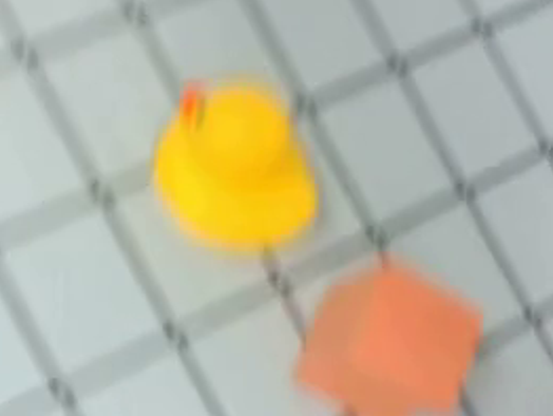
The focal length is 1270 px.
(1) As the camera sees it, on which side, left or right, is the yellow rubber duck free to be touched without a sideways swipe also catching the orange cube at 391,343?
Solution: Left.
(2) After rotating the image 360 degrees, is the yellow rubber duck on the left or right of the orange cube at 391,343?
Solution: Left.
